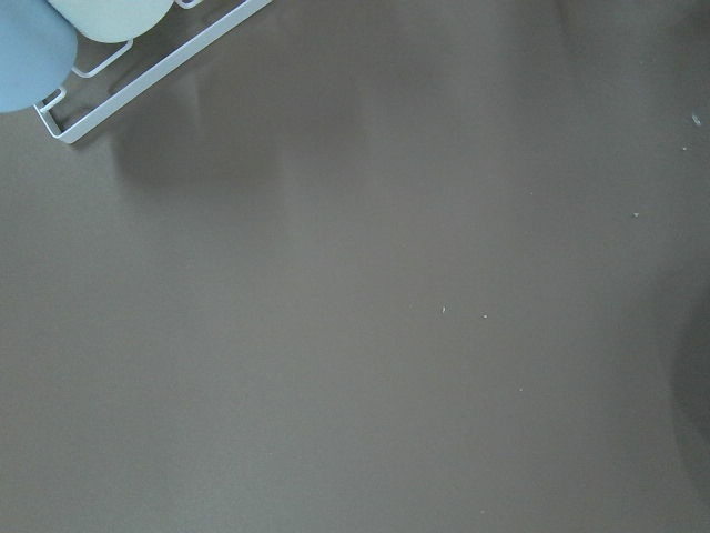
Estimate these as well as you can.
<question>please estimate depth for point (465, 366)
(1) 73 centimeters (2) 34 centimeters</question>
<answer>2</answer>
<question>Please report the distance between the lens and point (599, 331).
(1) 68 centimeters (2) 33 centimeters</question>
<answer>2</answer>
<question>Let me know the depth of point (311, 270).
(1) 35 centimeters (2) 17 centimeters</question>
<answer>1</answer>
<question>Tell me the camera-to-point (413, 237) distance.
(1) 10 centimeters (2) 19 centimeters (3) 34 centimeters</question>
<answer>3</answer>
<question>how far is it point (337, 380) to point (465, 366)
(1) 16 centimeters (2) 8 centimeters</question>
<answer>2</answer>
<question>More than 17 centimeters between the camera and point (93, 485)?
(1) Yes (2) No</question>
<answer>1</answer>
